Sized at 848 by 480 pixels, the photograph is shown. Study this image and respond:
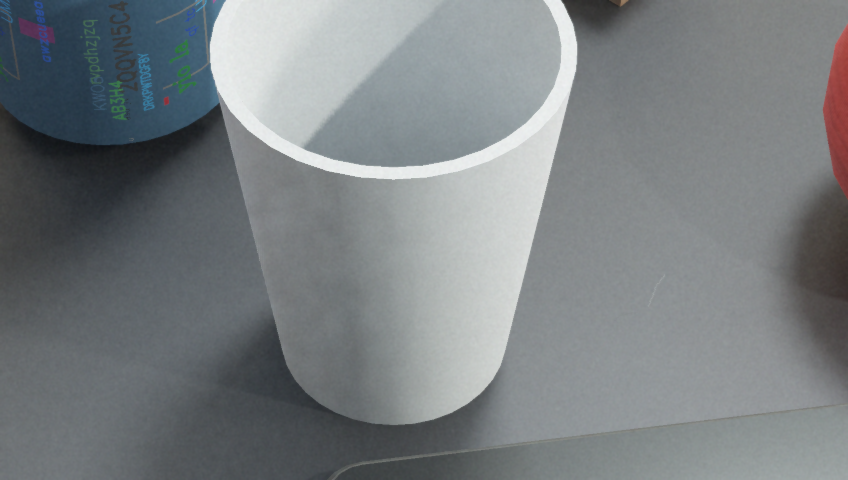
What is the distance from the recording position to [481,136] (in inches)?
19.63

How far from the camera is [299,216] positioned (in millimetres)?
447

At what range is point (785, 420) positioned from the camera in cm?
49.3

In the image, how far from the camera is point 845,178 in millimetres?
509

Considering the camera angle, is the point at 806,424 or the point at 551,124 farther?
the point at 806,424

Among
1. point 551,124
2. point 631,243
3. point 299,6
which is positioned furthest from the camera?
point 631,243

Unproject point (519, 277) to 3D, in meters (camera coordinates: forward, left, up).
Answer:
(0.485, -0.020, -0.008)

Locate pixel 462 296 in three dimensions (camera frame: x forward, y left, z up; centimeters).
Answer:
(46.7, -0.8, -1.1)

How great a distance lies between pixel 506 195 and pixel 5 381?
130mm

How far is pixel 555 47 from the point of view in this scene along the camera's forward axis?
0.459 meters

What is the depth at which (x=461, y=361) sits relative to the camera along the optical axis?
488 millimetres

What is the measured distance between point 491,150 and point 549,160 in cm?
2.7

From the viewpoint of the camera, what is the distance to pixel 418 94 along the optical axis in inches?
19.69

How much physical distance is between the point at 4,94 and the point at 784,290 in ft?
0.616

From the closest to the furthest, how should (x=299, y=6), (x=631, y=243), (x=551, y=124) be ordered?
(x=551, y=124)
(x=299, y=6)
(x=631, y=243)

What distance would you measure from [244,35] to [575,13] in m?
0.145

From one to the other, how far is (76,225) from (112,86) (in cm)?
3.3

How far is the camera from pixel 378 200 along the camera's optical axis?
435 millimetres

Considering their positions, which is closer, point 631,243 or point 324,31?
point 324,31

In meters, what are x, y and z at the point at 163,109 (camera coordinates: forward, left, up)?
(0.544, 0.061, 0.030)

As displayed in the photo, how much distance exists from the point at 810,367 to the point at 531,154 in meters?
0.105

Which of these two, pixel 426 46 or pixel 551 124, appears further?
pixel 426 46

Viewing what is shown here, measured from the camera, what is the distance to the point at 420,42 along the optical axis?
0.491 meters
